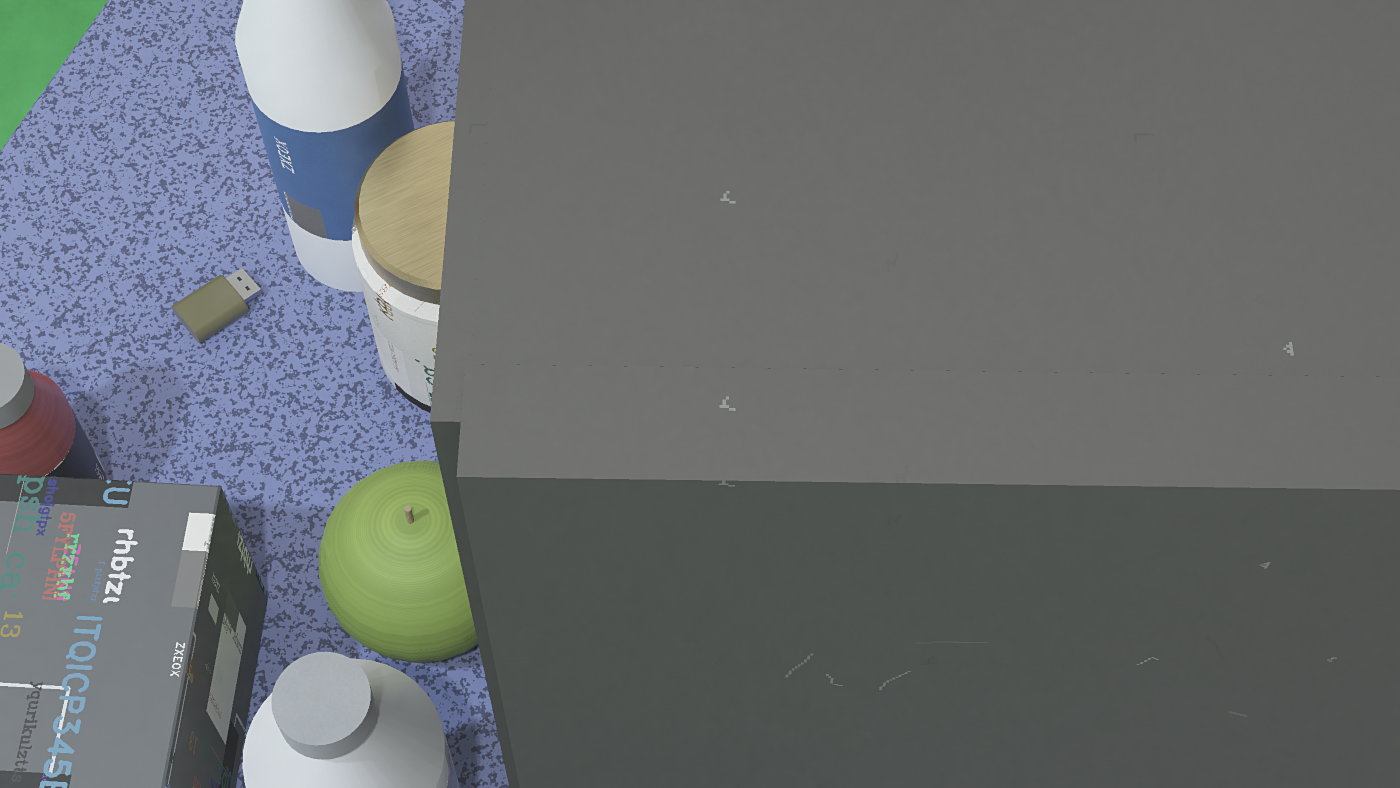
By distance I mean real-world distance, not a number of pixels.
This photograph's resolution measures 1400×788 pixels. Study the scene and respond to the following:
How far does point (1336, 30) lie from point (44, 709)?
54.6cm

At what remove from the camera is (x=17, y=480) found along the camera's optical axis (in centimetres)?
73.2

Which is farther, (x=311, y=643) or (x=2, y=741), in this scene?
(x=311, y=643)

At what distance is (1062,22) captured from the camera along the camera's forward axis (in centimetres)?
25.9

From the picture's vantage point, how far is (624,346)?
0.771 feet

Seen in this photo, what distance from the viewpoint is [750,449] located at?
228mm

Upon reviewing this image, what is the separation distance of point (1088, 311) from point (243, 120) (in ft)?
2.448

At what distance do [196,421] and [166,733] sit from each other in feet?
0.657

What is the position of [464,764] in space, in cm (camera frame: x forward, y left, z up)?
(78.7, 9.0, -14.1)

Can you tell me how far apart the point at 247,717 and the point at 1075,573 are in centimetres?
59.7

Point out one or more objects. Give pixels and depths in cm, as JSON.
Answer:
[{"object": "plug", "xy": [216, 304], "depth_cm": 87.3}]

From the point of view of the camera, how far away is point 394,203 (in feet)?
2.574

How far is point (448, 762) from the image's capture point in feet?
2.240

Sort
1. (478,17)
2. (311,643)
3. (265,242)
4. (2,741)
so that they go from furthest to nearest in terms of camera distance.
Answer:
(265,242) → (311,643) → (2,741) → (478,17)

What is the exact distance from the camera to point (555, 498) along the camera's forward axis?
0.757 ft

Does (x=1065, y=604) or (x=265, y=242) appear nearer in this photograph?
(x=1065, y=604)

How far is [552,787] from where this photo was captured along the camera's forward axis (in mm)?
319

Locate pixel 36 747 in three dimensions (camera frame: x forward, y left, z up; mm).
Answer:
(684, 219, -117)
